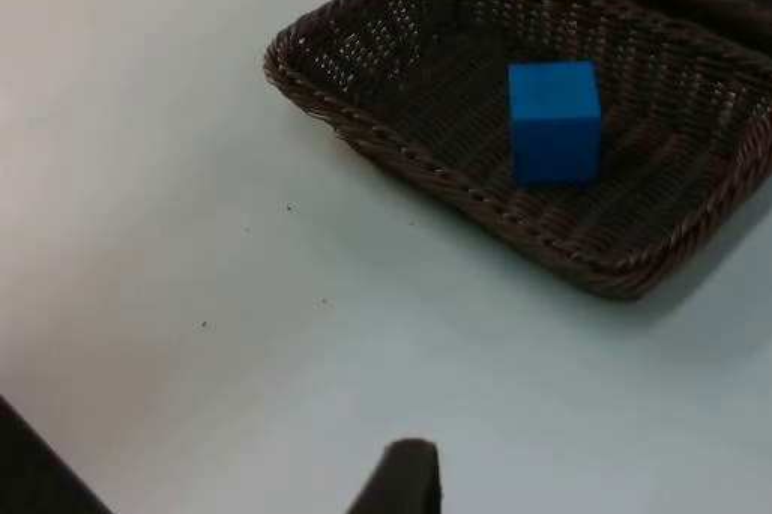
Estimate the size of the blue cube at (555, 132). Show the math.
Real span ≈ 6.8 cm
Opposite edges: (553, 64), (558, 183)
Span in the image = √((558 - 553)² + (183 - 64)²) = 119 px
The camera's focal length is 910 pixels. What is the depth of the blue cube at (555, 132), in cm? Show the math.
Distance from the camera = focal length × real span / span in the image = 910 × 6.8 / 119 = 52.0 cm
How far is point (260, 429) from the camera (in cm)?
45.1
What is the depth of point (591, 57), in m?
0.59
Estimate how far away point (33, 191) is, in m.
0.57
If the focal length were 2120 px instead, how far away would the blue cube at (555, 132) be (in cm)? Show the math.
Distance from the camera = focal length × real span / span in the image = 2120 × 6.8 / 119 = 121.1 cm
